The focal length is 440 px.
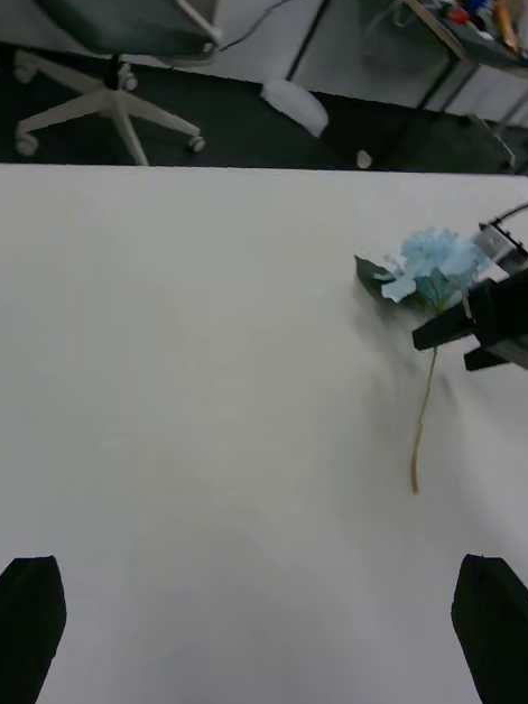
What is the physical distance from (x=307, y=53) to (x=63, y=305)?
2.470 metres

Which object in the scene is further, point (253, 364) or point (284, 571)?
point (253, 364)

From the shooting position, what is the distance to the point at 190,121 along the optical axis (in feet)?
6.149

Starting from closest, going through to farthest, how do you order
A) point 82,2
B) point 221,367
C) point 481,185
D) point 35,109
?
point 221,367, point 481,185, point 82,2, point 35,109

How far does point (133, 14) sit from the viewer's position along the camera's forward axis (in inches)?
45.43

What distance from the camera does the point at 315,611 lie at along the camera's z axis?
311 millimetres

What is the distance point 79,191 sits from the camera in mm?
424

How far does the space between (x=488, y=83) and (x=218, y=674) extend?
4179 mm

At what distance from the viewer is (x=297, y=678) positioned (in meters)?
0.284

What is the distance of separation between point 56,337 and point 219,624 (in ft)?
0.771

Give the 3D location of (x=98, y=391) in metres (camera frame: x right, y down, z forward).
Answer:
(-0.124, 0.030, 0.328)

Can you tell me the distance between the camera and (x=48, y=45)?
5.402 ft

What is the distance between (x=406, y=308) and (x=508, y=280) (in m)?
0.170

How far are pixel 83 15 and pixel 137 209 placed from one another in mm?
979

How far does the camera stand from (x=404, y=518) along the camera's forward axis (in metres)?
0.385

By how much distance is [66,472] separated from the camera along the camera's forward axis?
0.290 m

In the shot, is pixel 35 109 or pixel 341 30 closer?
pixel 35 109

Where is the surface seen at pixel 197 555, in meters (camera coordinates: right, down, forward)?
(-0.045, 0.139, 0.298)

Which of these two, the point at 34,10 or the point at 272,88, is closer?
the point at 34,10

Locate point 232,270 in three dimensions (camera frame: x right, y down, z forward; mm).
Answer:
(-33, -84, 457)

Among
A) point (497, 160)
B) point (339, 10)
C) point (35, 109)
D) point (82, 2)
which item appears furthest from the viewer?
point (497, 160)

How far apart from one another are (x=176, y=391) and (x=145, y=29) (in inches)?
48.40

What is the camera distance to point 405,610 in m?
0.340
